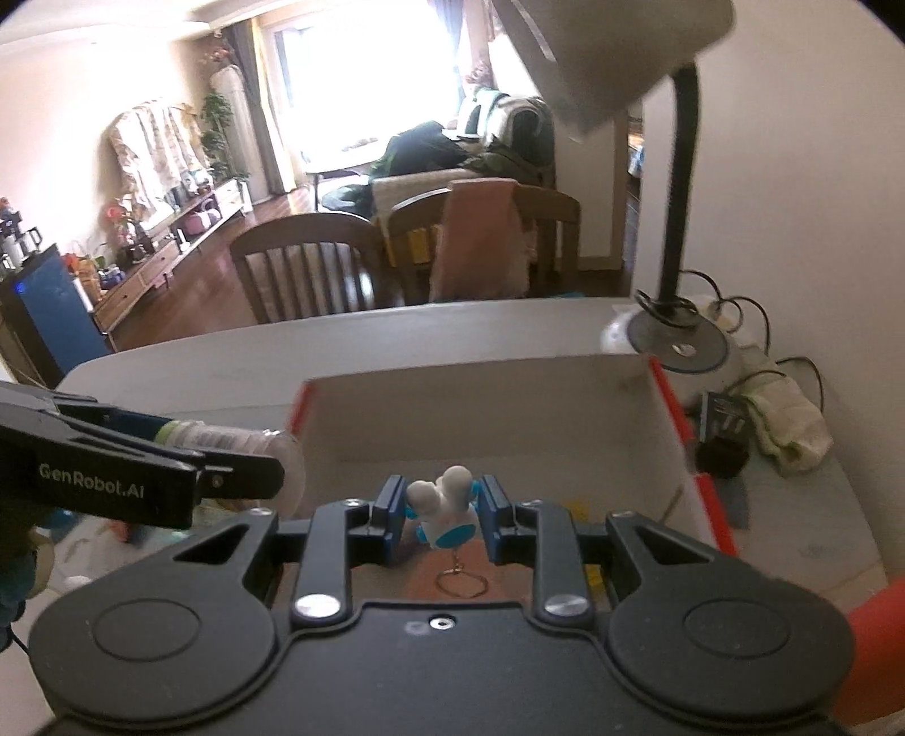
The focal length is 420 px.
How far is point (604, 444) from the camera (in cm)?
36.5
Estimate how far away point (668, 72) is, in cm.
18.4
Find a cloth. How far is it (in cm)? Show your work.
Position in the image: (482, 254)
Edge pixels: (440, 239), (525, 239)
Apparent span = 525 - 440 = 85 px
Physical span ~ 19.9 cm
Depth = focal length * physical span / apparent span = 420 * 19.9 / 85 = 98.3 cm
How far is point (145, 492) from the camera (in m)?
0.100
